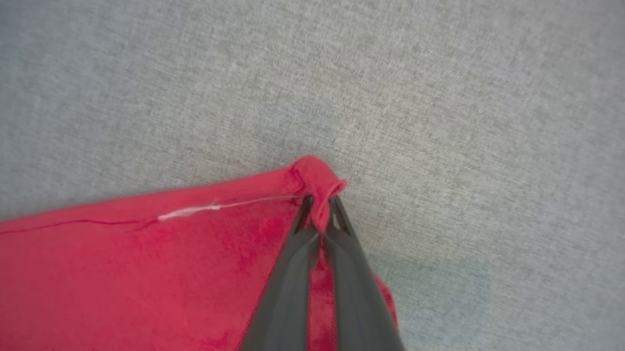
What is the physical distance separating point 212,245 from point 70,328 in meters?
0.084

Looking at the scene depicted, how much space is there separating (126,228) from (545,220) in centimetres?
18.9

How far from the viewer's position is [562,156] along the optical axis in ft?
0.343

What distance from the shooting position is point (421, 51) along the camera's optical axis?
0.329ft

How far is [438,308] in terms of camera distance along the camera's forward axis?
11.2 centimetres

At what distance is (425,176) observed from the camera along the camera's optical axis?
10.5cm

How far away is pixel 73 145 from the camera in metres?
0.104

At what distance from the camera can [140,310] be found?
0.106 meters

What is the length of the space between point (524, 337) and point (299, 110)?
0.158 meters

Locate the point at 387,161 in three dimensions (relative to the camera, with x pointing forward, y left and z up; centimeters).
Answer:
(10.4, -3.3, 0.5)

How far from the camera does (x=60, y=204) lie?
0.353 feet

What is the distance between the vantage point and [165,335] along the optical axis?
0.108 meters

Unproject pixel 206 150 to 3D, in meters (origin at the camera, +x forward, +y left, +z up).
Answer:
(0.103, 0.046, 0.010)

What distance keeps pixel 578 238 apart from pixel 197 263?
179 mm

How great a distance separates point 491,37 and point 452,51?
0.019 metres

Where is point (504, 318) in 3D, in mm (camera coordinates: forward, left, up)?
(113, -95, -71)

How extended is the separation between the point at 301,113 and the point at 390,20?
0.054 metres

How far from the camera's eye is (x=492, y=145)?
10.4cm
